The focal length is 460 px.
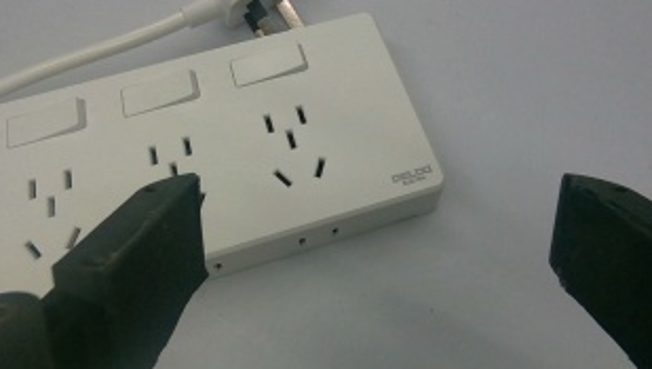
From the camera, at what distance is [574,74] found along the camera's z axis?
203mm

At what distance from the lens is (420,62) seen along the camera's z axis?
0.686ft

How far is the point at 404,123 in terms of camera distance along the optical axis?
17.1 centimetres

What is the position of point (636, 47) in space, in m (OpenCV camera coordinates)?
(0.145, -0.064, 0.208)

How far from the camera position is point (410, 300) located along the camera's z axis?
0.554ft

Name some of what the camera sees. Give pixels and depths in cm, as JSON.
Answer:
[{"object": "white power strip", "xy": [222, 154], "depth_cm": 16.8}]

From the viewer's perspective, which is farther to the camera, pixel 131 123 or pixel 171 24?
pixel 171 24

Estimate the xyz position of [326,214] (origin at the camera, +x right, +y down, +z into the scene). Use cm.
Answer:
(0.0, 1.0, 15.8)

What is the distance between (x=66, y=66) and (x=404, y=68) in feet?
0.48

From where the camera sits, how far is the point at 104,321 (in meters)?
0.07

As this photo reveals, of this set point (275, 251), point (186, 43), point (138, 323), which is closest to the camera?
point (138, 323)

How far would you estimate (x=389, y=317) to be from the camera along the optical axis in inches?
6.58

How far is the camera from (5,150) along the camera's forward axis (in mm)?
173

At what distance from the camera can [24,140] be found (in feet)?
0.57

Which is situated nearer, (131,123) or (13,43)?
(131,123)

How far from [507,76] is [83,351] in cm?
19.4

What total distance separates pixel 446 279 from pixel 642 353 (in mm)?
96
